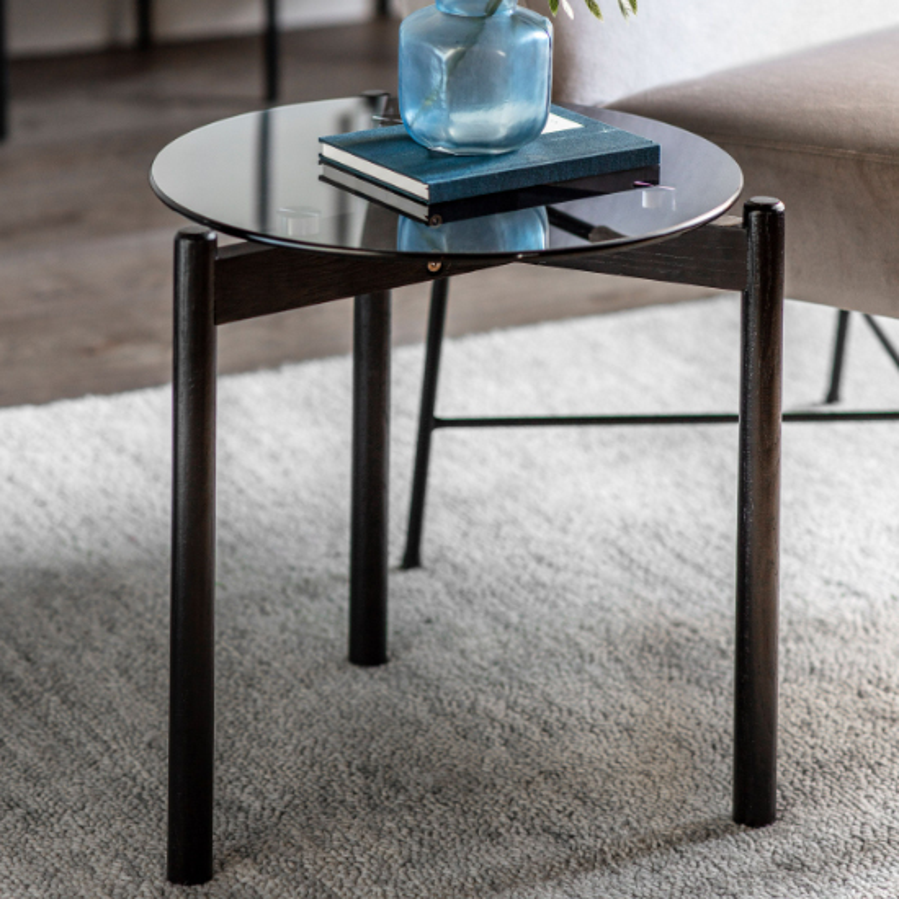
Let me know the length of the smoked glass tabletop. Give it in metres. Roughly is fine.
=> 0.4 metres
What's the side table's width? Give it in metres. Roughly is fine.
=> 0.4 metres
What is the length of the black wooden table leg seen at (193, 564) at its widest or tallest, whichever is longer? Give it in metres. Roughly is fine.
=> 0.5 metres
Need depth of the smoked glass tabletop from the camera. Give it in metres. Roughly is fine.
=> 1.5 metres
